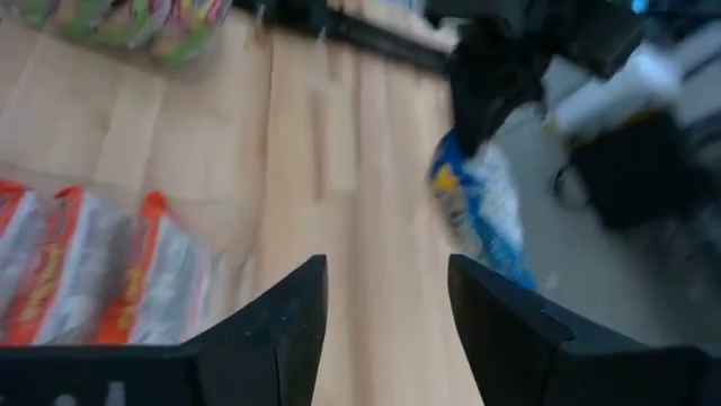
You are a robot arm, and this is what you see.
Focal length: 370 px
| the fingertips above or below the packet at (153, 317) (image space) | above |
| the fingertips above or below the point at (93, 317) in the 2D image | above |
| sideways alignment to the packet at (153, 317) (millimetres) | left: 171 |
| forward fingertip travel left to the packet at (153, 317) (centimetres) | 14.0 |
